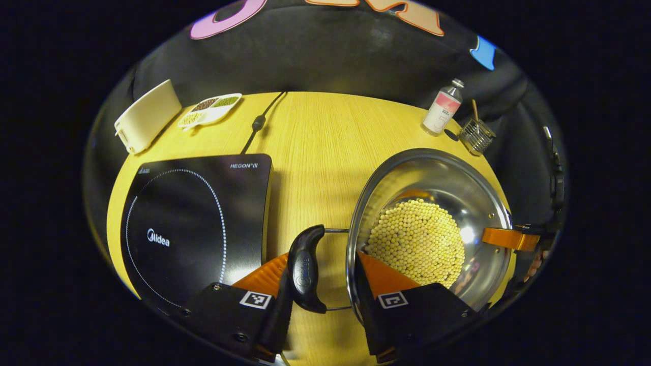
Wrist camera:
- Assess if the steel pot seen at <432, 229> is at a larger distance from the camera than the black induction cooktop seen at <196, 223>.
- Yes
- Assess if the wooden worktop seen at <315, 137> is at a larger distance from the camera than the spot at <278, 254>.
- Yes
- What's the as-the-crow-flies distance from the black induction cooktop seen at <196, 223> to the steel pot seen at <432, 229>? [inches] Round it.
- Roughly 11in
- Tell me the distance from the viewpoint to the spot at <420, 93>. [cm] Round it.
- Roughly 36cm
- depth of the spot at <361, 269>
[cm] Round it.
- Roughly 10cm
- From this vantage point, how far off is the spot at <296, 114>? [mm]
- Roughly 302mm
